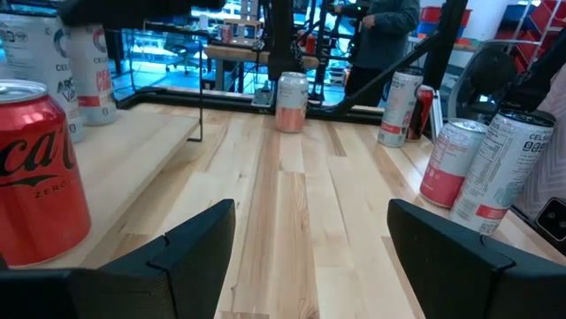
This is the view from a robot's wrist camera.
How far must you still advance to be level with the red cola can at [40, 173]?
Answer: Roughly 3.3 inches ahead of the tips.
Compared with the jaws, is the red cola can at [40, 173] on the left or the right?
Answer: The answer is left.
